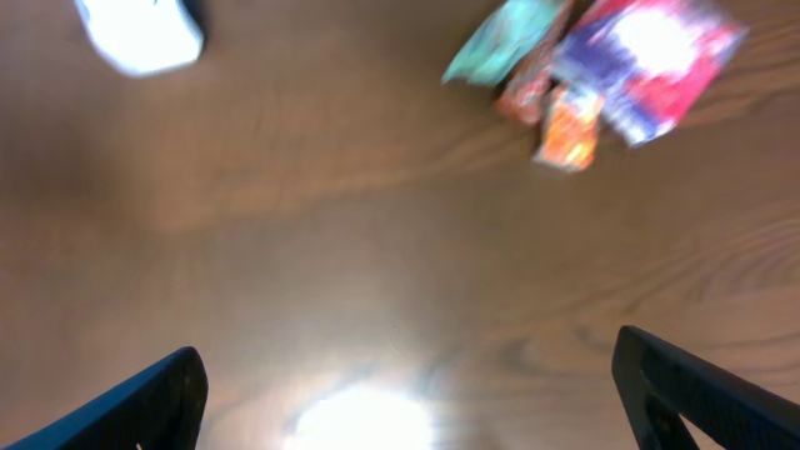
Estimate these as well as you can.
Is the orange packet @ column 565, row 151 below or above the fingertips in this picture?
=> above
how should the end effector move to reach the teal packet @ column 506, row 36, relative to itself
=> right by 10.7 cm, up by 7.3 cm and forward by 36.9 cm
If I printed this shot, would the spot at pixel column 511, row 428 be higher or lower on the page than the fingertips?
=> lower
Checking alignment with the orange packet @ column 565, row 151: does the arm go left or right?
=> right
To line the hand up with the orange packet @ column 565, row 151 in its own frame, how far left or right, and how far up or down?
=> right by 16.5 cm and down by 3.1 cm
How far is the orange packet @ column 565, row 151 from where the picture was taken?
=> ~40.1 cm
